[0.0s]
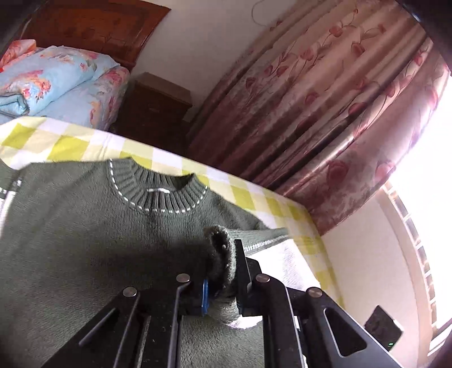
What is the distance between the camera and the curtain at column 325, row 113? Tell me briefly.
Depth: 47.3 centimeters.

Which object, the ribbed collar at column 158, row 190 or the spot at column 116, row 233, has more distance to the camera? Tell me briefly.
Probably the ribbed collar at column 158, row 190.

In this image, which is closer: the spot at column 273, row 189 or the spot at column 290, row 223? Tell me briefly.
The closer one is the spot at column 290, row 223.

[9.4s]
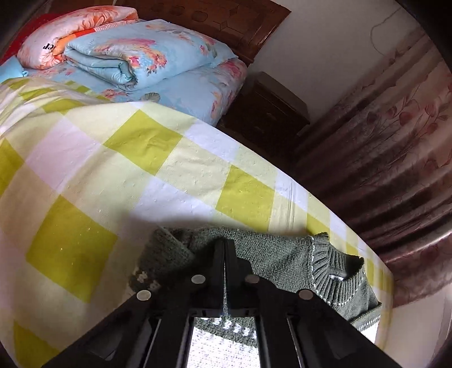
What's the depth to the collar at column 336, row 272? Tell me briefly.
I'd say 16.9 centimeters.

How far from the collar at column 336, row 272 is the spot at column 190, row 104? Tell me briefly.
approx 58.2 centimeters

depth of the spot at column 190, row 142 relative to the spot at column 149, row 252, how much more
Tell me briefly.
7.2 centimeters, approximately.

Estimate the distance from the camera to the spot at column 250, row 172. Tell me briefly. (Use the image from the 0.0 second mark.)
Roughly 73.0 centimeters from the viewpoint.

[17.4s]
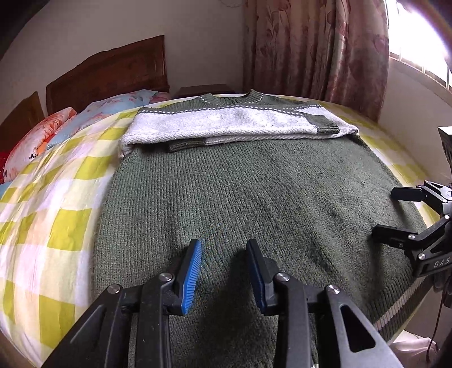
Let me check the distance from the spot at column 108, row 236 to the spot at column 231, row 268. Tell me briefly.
Approximately 10.7 centimeters.

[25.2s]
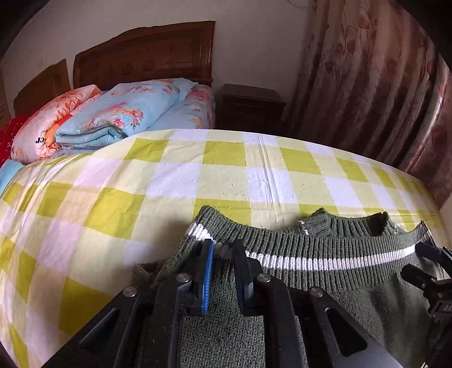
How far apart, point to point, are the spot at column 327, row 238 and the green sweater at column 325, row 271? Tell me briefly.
Around 3.3 centimeters.

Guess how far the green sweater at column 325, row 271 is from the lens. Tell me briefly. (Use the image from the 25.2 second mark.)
Looks like 11.6 centimeters.

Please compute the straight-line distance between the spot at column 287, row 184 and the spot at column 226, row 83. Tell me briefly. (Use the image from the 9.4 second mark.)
Best guess: 73.8 centimeters.

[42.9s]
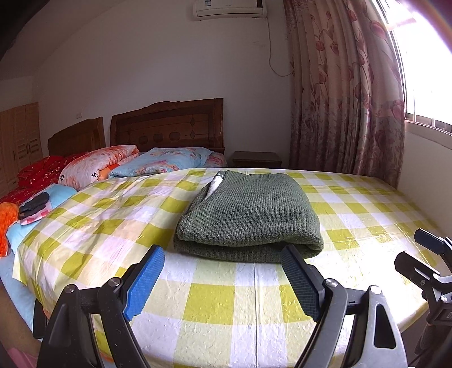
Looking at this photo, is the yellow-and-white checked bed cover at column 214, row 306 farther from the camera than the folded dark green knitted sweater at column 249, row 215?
No

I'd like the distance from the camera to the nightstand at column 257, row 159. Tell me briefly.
162.3 centimeters.

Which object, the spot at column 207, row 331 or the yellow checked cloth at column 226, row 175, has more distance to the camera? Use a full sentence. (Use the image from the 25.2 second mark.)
The yellow checked cloth at column 226, row 175 sits farther back.

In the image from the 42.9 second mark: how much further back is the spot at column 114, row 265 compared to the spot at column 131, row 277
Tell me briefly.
I'd say 13.4 centimeters.

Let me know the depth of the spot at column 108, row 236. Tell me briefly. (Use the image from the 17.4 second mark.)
Somewhere near 12.4 centimeters.

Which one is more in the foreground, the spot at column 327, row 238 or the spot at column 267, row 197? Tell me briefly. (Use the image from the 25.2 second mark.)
The spot at column 327, row 238 is closest.

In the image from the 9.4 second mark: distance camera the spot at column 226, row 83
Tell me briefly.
Roughly 70.9 centimeters.

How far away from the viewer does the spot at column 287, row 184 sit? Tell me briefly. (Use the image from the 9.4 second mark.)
20.5 centimeters, roughly.

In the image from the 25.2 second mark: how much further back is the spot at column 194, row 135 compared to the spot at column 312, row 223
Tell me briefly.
The spot at column 194, row 135 sits 11.6 centimeters further back.

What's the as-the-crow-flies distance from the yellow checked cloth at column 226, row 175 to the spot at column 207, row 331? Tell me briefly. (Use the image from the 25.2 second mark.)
Estimated: 16.2 centimeters.

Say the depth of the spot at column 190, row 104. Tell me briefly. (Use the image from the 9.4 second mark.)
About 50.8 centimeters.

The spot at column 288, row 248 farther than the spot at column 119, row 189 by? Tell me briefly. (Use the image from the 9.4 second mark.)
3.1 centimeters behind.

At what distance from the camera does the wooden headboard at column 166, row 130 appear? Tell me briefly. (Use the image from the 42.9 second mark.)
Its depth is about 178.9 centimeters.

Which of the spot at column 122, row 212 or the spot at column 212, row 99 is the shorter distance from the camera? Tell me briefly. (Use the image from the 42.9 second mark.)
The spot at column 122, row 212 is the nearer one.

